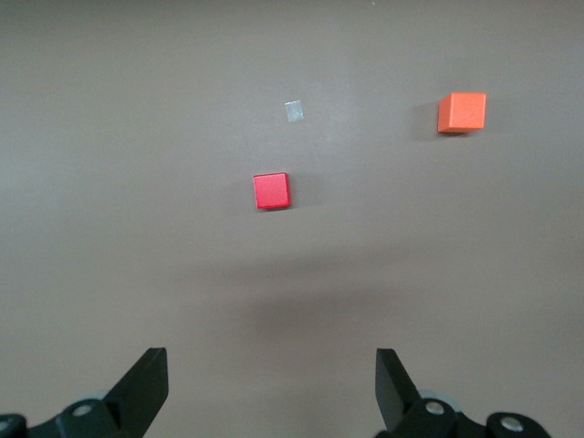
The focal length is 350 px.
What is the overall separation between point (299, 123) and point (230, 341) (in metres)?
0.378

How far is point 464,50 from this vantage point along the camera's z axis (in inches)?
20.67

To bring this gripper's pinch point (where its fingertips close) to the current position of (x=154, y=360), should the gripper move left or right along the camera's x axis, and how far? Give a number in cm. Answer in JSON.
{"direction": "left", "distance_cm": 4.4}

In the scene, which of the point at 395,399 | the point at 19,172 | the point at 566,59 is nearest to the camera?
the point at 395,399

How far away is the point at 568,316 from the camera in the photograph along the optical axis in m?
0.574

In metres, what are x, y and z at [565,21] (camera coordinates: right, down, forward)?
(0.395, -0.294, 0.515)

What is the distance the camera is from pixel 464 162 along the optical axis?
547 millimetres

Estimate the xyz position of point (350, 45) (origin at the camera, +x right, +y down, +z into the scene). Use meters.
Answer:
(0.084, -0.268, 0.529)

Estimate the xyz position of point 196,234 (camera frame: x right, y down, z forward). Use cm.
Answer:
(-16.0, 2.0, 57.6)

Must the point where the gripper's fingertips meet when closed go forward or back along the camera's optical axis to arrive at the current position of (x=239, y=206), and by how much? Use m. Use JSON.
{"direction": "forward", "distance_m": 0.404}

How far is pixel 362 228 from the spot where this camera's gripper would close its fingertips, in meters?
0.423

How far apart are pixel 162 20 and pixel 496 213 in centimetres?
59.7

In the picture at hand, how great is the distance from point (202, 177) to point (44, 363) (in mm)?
436

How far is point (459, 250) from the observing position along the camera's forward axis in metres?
0.566

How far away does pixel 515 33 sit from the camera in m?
0.519

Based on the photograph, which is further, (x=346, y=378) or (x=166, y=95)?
(x=346, y=378)

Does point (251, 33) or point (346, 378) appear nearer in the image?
point (251, 33)

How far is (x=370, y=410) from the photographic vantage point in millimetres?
608

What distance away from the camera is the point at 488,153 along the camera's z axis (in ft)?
1.785

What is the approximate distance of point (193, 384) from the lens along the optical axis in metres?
0.612

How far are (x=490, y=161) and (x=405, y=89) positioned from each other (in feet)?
0.569

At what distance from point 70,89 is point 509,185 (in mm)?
705

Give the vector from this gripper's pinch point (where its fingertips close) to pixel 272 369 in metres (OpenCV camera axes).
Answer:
(-0.028, 0.188, 0.439)

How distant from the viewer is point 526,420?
0.095m

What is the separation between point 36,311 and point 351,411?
572 millimetres

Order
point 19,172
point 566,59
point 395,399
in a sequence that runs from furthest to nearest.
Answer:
1. point 19,172
2. point 566,59
3. point 395,399
